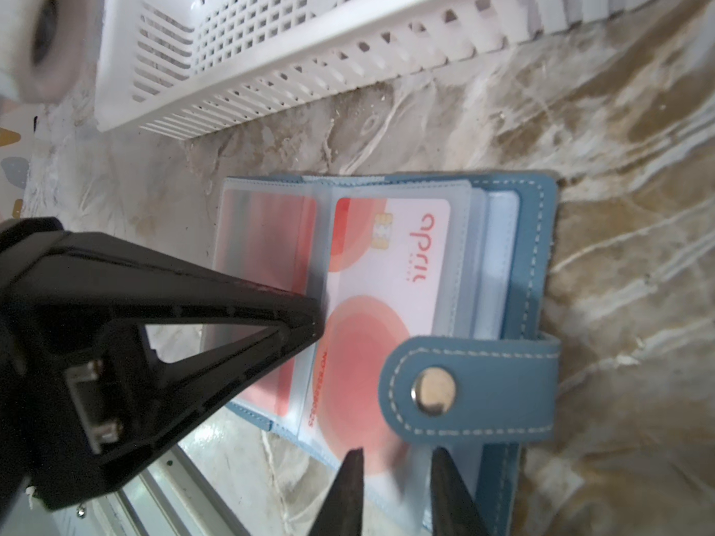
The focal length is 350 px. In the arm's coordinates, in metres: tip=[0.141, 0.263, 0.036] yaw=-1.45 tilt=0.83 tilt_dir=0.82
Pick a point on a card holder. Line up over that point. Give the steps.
Card holder: pixel (501, 372)
Spot straight below the gripper: (409, 458)
Offset right in the image ≈ 0.030 m
Offset up in the image ≈ 0.027 m
Image right, in the arm's axes = (cos(yaw), sin(yaw)) = (cos(-1.45), sin(-1.45)) = (0.121, -0.993)
Image up, in the arm's axes = (-sin(yaw), cos(yaw)) = (0.993, 0.121)
Move = offset right · image right + offset up · image up = 0.030 · (0.121, -0.993) + 0.027 · (0.993, 0.121) = (0.030, -0.027) m
New position = tip + move = (0.141, 0.263) + (0.030, -0.027) = (0.171, 0.236) m
Length of the move = √(0.030² + (-0.027)²) = 0.040 m
Already lined up (within 0.02 m)? 0.040 ≥ 0.02, so no
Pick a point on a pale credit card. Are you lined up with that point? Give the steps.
Pale credit card: pixel (388, 237)
Spot straight below the gripper: (409, 458)
Offset right in the image ≈ -0.008 m
Offset up in the image ≈ 0.062 m
Image right, in the arm's axes = (cos(yaw), sin(yaw)) = (cos(-1.45), sin(-1.45)) = (0.121, -0.993)
Image up, in the arm's axes = (-sin(yaw), cos(yaw)) = (0.993, 0.121)
Move = offset right · image right + offset up · image up = -0.008 · (0.121, -0.993) + 0.062 · (0.993, 0.121) = (0.061, 0.015) m
New position = tip + move = (0.141, 0.263) + (0.061, 0.015) = (0.202, 0.278) m
Length of the move = √(0.061² + 0.015²) = 0.063 m
Lined up (within 0.02 m)? 0.063 ≥ 0.02, so no
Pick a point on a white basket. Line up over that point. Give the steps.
White basket: pixel (227, 43)
Spot straight below the gripper: (409, 458)
Offset right in the image ≈ -0.119 m
Offset up in the image ≈ 0.181 m
Image right, in the arm's axes = (cos(yaw), sin(yaw)) = (cos(-1.45), sin(-1.45)) = (0.121, -0.993)
Image up, in the arm's axes = (-sin(yaw), cos(yaw)) = (0.993, 0.121)
Move = offset right · image right + offset up · image up = -0.119 · (0.121, -0.993) + 0.181 · (0.993, 0.121) = (0.165, 0.140) m
New position = tip + move = (0.141, 0.263) + (0.165, 0.140) = (0.306, 0.403) m
Length of the move = √(0.165² + 0.140²) = 0.216 m
Already lined up (within 0.02 m)? 0.216 ≥ 0.02, so no
